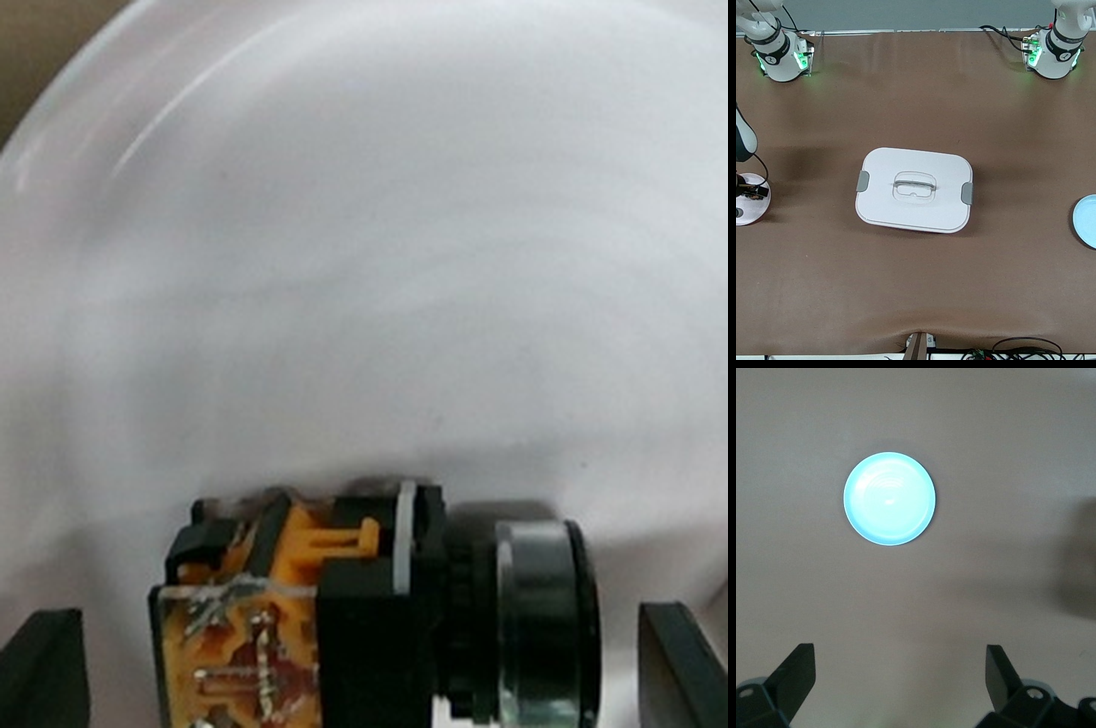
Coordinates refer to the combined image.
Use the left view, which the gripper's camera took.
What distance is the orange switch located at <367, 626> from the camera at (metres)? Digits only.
0.141
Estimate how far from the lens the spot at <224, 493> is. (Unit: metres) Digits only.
0.165
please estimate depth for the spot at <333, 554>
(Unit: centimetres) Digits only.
14.8
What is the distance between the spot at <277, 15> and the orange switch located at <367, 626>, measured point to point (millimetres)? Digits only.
90
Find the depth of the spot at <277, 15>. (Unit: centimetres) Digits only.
13.3
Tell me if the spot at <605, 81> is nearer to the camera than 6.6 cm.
Nope
